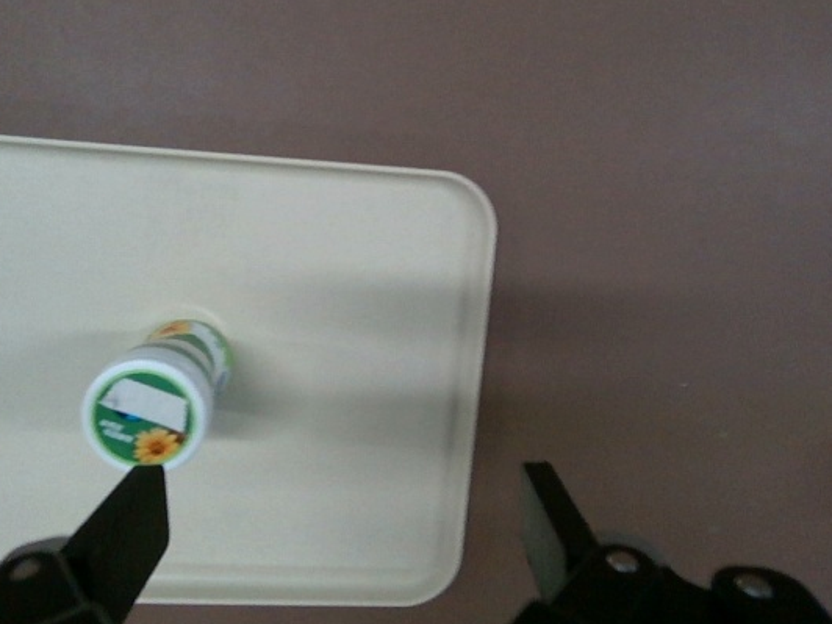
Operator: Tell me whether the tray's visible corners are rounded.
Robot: Yes, they are rounded.
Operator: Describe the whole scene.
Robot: A small white container with a green, flower-decorated label stands on a cream tray with rounded corners. The tray rests on a plain brownish surface, and two black gripper fingers reach in from the bottom of the view.
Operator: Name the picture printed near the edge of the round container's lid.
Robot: A yellow-orange flower
Operator: Which is nearer to the fingertips of the gripper, the tray at [347, 277] or the gum at [146, 418]?
Robot: The gum.
